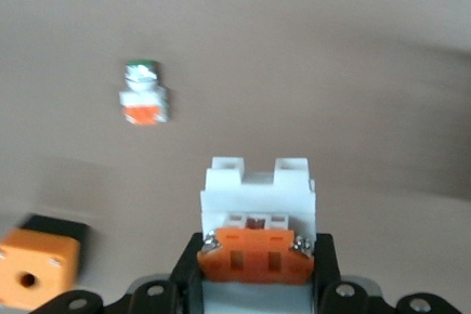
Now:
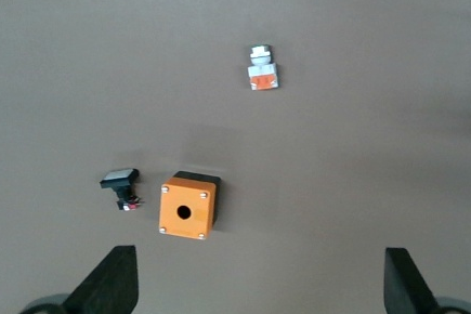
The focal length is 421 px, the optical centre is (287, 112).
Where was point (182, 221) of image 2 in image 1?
[25, 291]
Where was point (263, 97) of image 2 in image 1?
[145, 130]
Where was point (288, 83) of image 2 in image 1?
[180, 114]
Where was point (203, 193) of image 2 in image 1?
[53, 259]
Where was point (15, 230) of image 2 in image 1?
out of view
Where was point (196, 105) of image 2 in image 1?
[52, 132]
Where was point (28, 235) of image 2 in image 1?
out of view
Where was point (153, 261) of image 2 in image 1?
out of view
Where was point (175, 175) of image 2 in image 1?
[22, 225]
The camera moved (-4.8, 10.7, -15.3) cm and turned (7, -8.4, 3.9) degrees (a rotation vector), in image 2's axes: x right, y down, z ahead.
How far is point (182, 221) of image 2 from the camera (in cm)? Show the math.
In image 1: (25, 291)
Lens distortion: small
Corrected for the turn = (25, 291) rotated by (-7, 8.4, -3.9) degrees = (105, 354)
Parallax in y = 354 - 221 = 133 px
Pixels from centre = 354 - 112 = 242 px
Depth = (focal length * move down - pixels from centre * move ahead) / parallax = (421 * 10.7 - 242 * (-15.3)) / 133 = (4504.7 - (-3702.6)) / 133 = 8207.3 / 133 = 61.7 cm
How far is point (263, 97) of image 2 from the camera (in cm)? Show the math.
In image 1: (145, 130)
Lens distortion: small
Corrected for the turn = (145, 130) rotated by (-7, 8.4, -3.9) degrees = (213, 188)
Parallax in y = 188 - 97 = 91 px
Pixels from centre = 188 - 112 = 76 px
Depth = (focal length * move down - pixels from centre * move ahead) / parallax = (421 * 10.7 - 76 * (-15.3)) / 91 = (4504.7 - (-1162.8)) / 91 = 5667.5 / 91 = 62.3 cm
